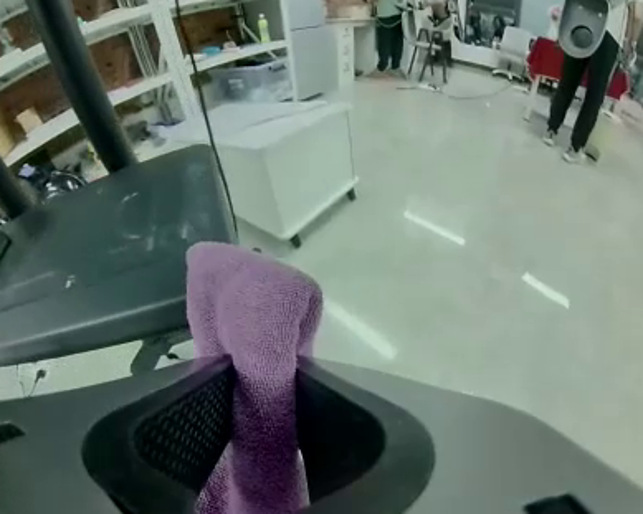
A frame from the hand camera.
Which sits in front relative to the camera, the spot at <55, 324> or the purple microfibre cloth seen at <253, 339>?
Answer:
It's the purple microfibre cloth seen at <253, 339>.
Estimate depth: the spot at <53, 299>. Measure in centimetres.
Answer:
About 12.8 centimeters from the camera.
Which sits in front relative to the camera, the spot at <460, 200> or the spot at <387, 266>?
Answer:
The spot at <387, 266> is closer to the camera.
closest to cam between the spot at <318, 220> and the spot at <329, 80>?
Answer:
That would be the spot at <318, 220>.
At what distance from the camera does the spot at <417, 268> appear? Measure in centimetres.
Answer:
93.2 centimeters from the camera.
What's the distance between the purple microfibre cloth seen at <253, 339> and the spot at <460, 200>? Measure in centimetres.
Answer:
134.2 centimeters
